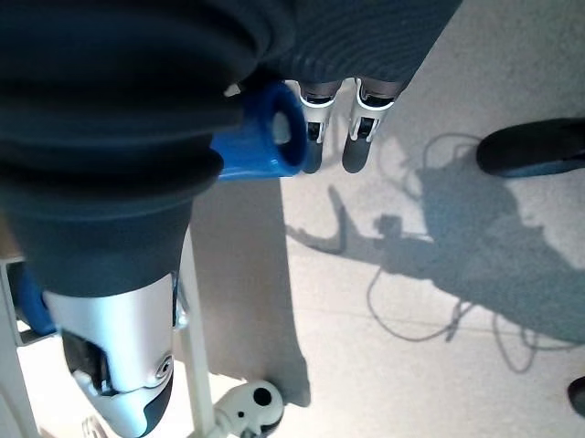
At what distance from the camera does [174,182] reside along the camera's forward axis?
2.37 inches

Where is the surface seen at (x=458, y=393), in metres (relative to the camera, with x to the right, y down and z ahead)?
(0.289, 0.257, 0.466)

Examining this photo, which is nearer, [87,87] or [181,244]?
[87,87]

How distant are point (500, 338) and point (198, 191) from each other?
53.3 centimetres

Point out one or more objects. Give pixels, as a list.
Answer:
- blue grip [261,136]

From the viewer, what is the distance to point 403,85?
0.12 metres

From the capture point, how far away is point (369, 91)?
4.83 inches

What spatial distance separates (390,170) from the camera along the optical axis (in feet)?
1.57

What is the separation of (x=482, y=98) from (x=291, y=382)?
613 mm

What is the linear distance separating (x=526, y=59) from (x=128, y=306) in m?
0.55

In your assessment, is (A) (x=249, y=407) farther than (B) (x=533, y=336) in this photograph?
Yes

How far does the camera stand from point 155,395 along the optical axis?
0.10m

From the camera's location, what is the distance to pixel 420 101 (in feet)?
1.48

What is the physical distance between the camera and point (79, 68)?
0.146 ft

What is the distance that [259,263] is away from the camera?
625mm

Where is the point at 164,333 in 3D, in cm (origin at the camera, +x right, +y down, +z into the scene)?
(-3.6, 3.2, 9.4)

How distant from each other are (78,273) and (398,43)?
0.345 ft

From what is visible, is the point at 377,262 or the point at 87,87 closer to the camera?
the point at 87,87
